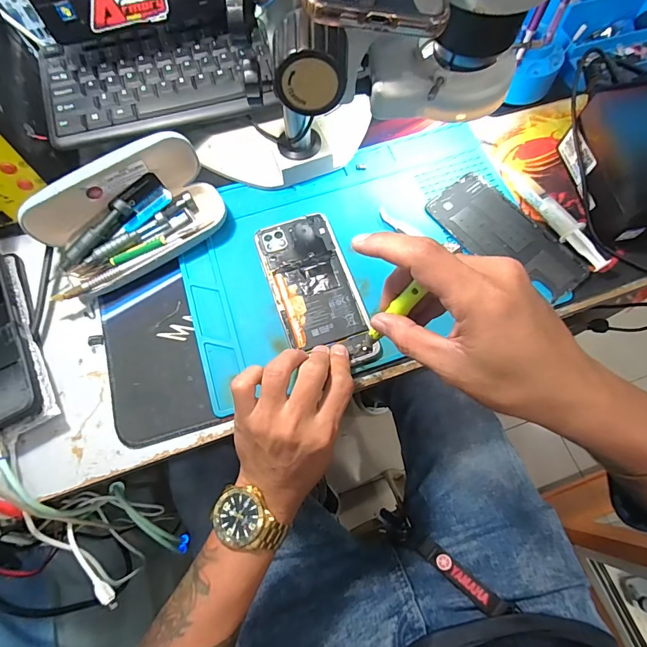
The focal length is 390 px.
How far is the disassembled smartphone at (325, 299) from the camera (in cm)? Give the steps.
Opposite edges: (292, 219), (352, 367)
Real size across the view ≈ 14.7 cm
Size in pixels = √((352 - 292)² + (367 - 219)²) = 160 px
Depth = focal length · real size / size in pixels = 390 · 14.7 / 160 = 35.8 cm
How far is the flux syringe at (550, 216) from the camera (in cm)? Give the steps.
Opposite edges: (499, 166), (608, 265)
Real size across the view ≈ 14.6 cm
Size in pixels = √((608 - 499)² + (265 - 166)²) = 147 px
Depth = focal length · real size / size in pixels = 390 · 14.6 / 147 = 38.7 cm
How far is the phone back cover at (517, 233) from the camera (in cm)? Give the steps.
Opposite edges: (444, 190), (569, 293)
Real size across the view ≈ 16.1 cm
Size in pixels = √((569 - 444)² + (293 - 190)²) = 162 px
Depth = focal length · real size / size in pixels = 390 · 16.1 / 162 = 38.8 cm
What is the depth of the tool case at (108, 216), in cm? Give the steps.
Opposite edges: (52, 299), (226, 211)
Real size across the view ≈ 17.9 cm
Size in pixels = √((226 - 52)² + (299 - 211)²) = 195 px
Depth = focal length · real size / size in pixels = 390 · 17.9 / 195 = 35.8 cm
